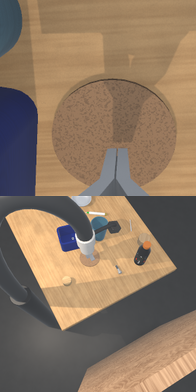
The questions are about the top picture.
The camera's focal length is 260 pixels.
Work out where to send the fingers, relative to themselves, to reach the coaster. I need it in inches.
0.1 inches left / 0.7 inches up / 0.7 inches forward

